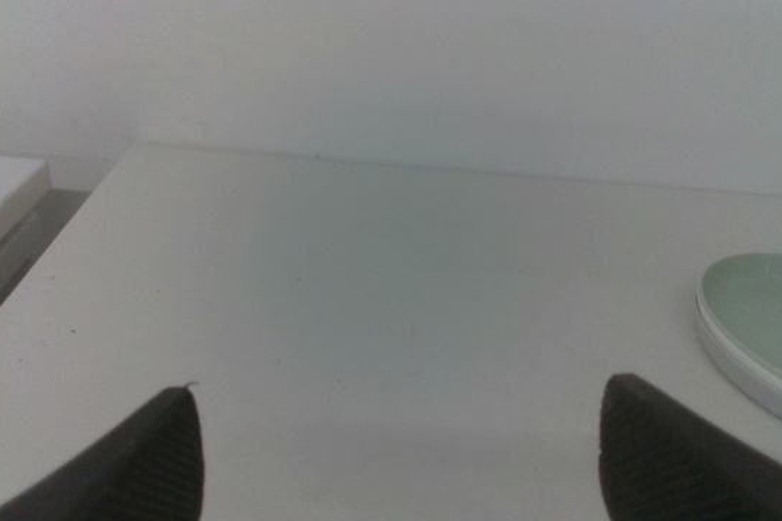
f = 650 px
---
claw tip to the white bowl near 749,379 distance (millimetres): 337
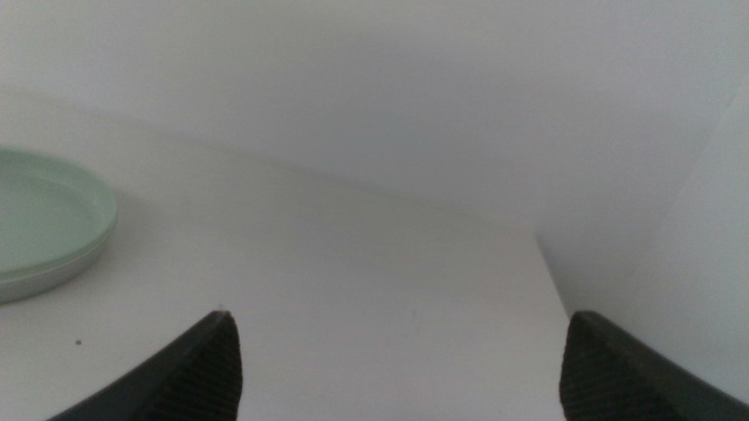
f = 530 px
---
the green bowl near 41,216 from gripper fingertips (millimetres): 393
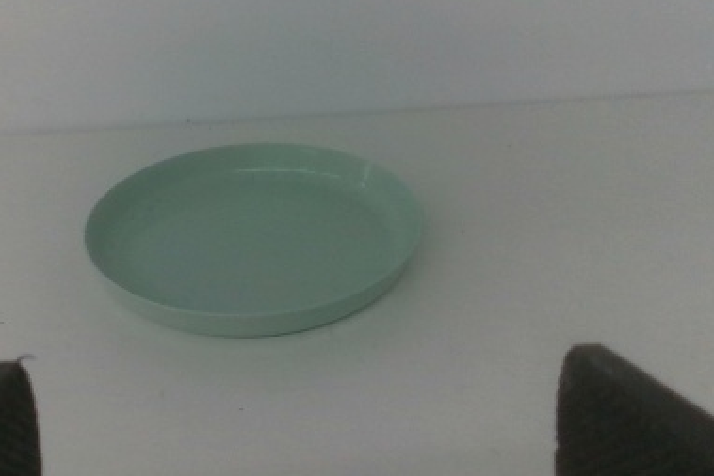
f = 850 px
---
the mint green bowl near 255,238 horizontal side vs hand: left
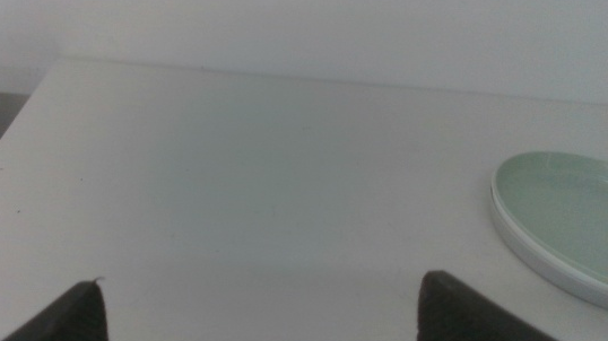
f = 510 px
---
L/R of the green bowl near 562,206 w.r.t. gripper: right
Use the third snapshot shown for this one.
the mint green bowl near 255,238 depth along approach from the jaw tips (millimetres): 342
